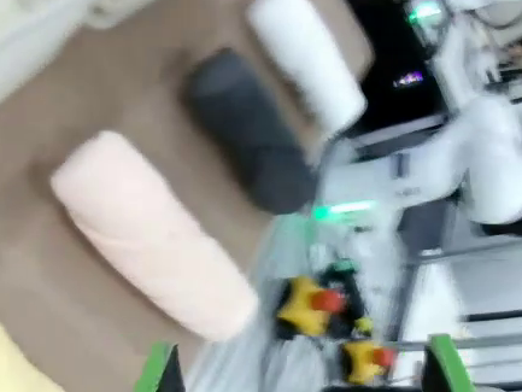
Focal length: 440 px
Operator: Planning a pinch grasp: is the dark grey towel at (226, 94) narrower than the 0.05 m finger gap?
a: No b: Yes
Robot: a: No
Operator: What's the range from the camera to the dark grey towel at (226, 94)?
a: 0.069 m b: 0.232 m c: 0.127 m d: 0.424 m
Robot: d: 0.424 m
